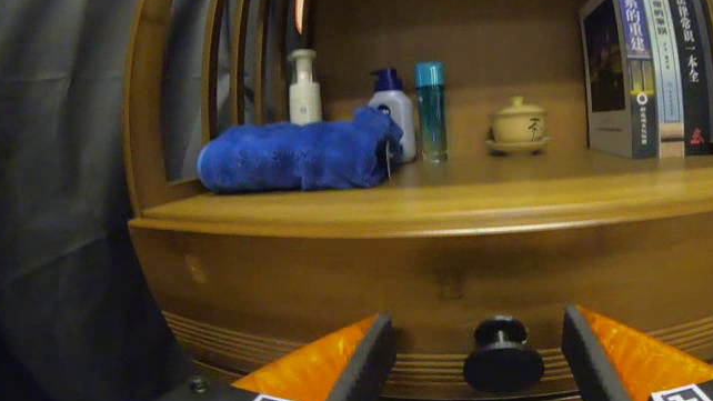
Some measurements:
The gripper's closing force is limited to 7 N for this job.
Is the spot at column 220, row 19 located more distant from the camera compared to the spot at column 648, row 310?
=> Yes
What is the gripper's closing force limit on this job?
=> 7 N
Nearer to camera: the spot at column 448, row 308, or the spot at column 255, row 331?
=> The spot at column 448, row 308
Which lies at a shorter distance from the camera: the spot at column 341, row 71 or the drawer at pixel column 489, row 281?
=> The drawer at pixel column 489, row 281
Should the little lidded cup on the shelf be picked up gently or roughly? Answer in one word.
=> Gently
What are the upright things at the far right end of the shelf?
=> Books
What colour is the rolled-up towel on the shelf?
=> The rolled-up towel is blue.
